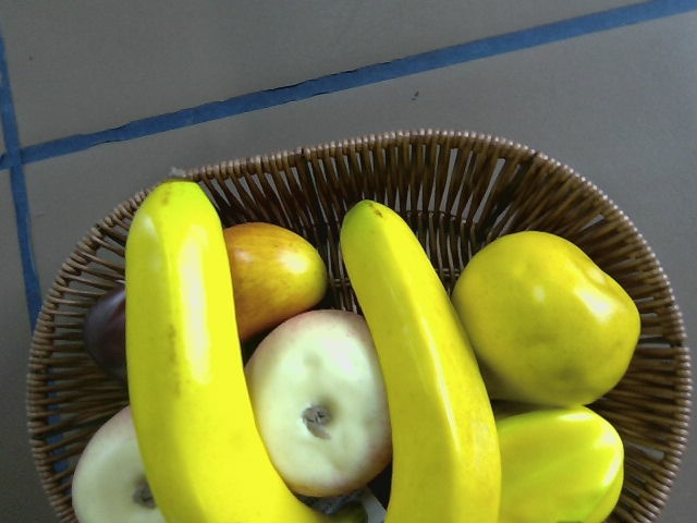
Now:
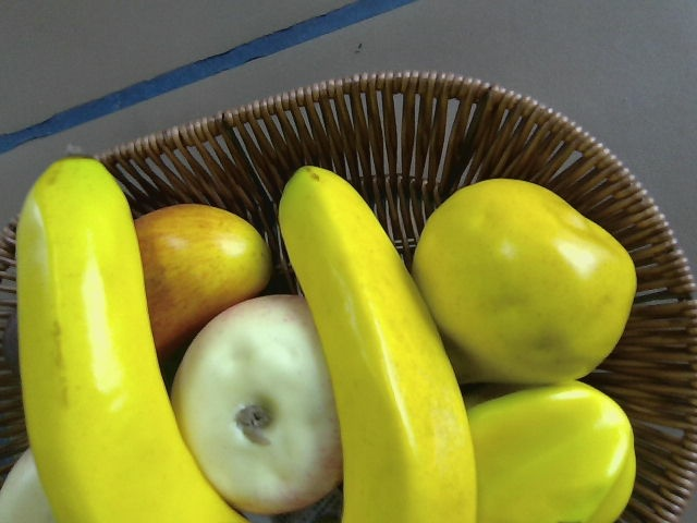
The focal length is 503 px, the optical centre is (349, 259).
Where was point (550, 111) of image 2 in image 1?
[583, 179]
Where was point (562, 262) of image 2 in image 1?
[586, 311]
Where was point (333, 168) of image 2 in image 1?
[386, 200]
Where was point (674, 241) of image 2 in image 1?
[673, 297]
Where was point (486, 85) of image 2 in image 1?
[532, 151]
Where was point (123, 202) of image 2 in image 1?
[218, 223]
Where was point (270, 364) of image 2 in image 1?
[337, 372]
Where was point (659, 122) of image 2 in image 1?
[667, 190]
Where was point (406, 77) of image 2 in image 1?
[465, 137]
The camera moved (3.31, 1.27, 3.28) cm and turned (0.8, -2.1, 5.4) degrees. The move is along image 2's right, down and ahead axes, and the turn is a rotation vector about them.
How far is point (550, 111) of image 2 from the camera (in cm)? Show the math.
Match in image 1: (583, 179)
Lens distortion: small
With the camera's turn undone = (583, 179) rotated by (-0.8, 2.1, -5.4) degrees = (597, 162)
Disparity in y = 162 − 111 = 51 px
Pixels from centre = 162 − 259 = -97 px
Depth = (focal length × move down − pixels from centre × move ahead) ÷ disparity = (503 × 1.27 − (-97) × 3.28) ÷ 51 = (638.81 − (-318.16)) ÷ 51 = 956.97 ÷ 51 = 18.8 cm
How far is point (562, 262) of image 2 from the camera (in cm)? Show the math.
Match in image 1: (586, 311)
Lens distortion: small
With the camera's turn undone = (586, 311) rotated by (-0.8, 2.1, -5.4) degrees = (614, 295)
Disparity in x = 614 − 562 = 52 px
Pixels from centre = 614 − 349 = 265 px
Depth = (focal length × move right − pixels from centre × move ahead) ÷ disparity = (503 × 3.31 − 265 × 3.28) ÷ 52 = (1664.93 − 869.2) ÷ 52 = 795.73 ÷ 52 = 15.3 cm
